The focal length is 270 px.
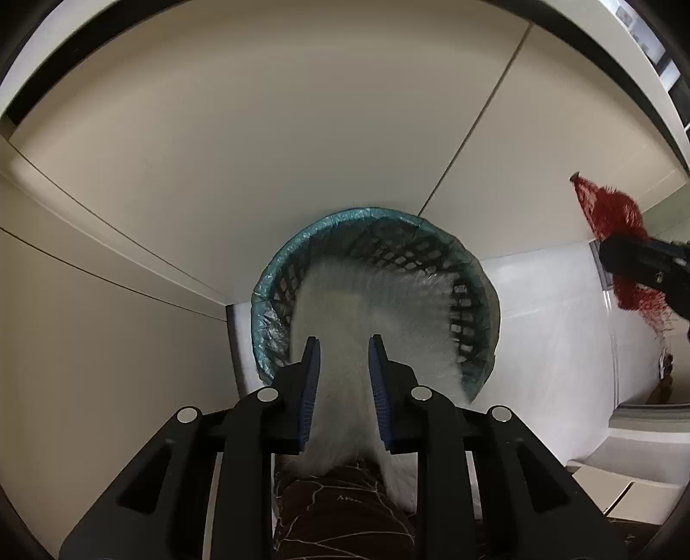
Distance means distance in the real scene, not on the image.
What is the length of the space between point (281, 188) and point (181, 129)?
11.1 centimetres

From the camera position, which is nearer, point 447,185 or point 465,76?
point 465,76

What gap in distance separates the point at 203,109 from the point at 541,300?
0.779 metres

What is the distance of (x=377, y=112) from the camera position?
153mm

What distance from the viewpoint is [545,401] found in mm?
523

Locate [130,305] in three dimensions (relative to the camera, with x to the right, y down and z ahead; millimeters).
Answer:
(-250, 27, 241)

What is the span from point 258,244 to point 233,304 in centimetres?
36.3

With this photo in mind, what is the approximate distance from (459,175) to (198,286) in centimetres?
43.0

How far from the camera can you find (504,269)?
58.0 cm

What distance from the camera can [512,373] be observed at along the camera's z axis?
0.537 metres

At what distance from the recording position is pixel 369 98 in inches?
5.48

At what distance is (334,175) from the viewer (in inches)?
8.75

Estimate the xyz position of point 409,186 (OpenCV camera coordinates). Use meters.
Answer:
(0.072, -0.103, 0.265)

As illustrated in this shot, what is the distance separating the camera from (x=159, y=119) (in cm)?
10.6

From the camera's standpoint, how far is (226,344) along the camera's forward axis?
55.1cm

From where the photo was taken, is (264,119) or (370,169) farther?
(370,169)

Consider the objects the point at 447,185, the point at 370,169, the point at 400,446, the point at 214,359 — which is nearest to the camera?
the point at 400,446
